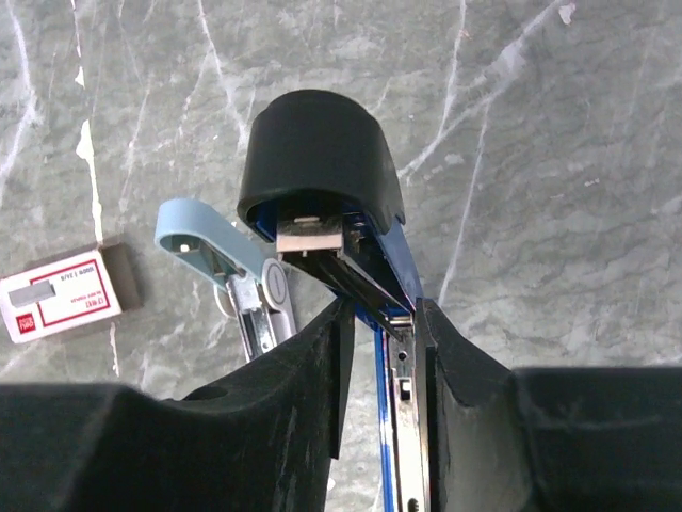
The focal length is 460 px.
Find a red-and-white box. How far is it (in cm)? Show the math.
Position in the image: (59, 296)
Opposite edges: (48, 264), (67, 329)
Size in pixels = sqrt((67 - 48)^2 + (329 - 264)^2) = 68 px
True size ≈ 3.6 cm
Depth = focal length * true size / size in pixels = 460 * 3.6 / 68 = 24.4 cm
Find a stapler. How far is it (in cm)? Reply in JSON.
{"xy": [199, 239], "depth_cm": 18.0}
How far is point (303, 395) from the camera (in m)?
0.082
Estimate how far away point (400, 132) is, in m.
0.233
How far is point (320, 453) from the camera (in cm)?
9.7
